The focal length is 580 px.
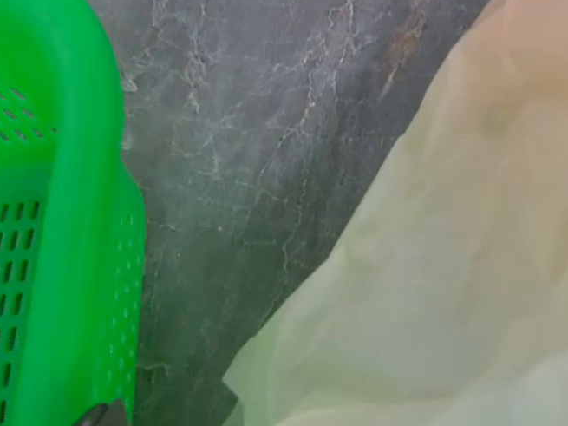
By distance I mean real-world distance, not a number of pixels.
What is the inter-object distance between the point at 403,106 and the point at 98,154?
0.126 m

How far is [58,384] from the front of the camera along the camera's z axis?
5.50 inches

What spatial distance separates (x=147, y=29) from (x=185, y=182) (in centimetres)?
7.3

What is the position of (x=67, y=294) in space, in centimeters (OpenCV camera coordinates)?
(-4.7, 1.5, 14.3)

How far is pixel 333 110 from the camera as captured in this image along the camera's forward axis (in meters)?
0.238

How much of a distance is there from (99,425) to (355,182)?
0.149 metres

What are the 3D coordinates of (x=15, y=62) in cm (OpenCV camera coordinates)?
(-8.6, -4.8, 19.9)

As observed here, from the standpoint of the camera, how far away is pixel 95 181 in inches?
5.88

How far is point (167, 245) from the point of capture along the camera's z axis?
245 millimetres

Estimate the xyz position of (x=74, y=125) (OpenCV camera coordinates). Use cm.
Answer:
(-5.1, -2.2, 15.2)

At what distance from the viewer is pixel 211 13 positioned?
0.263 meters

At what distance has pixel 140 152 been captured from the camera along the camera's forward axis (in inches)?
10.11

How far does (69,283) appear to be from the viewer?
144mm

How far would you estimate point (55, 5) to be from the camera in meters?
0.163

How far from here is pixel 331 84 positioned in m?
0.241
